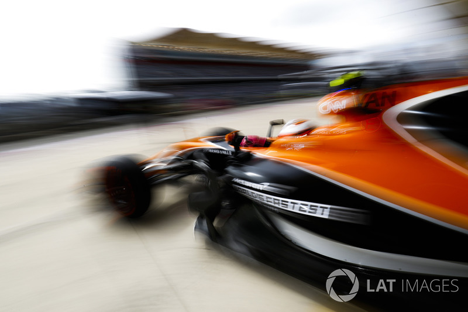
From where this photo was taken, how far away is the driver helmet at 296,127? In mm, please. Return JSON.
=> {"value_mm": 2983}
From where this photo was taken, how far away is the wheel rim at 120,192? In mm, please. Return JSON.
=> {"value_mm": 3156}
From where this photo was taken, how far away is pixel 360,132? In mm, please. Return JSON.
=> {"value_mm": 2205}
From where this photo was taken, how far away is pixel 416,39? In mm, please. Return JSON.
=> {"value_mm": 2169}
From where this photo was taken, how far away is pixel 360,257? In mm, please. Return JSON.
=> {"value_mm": 2005}
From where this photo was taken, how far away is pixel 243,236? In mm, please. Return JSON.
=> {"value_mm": 2486}
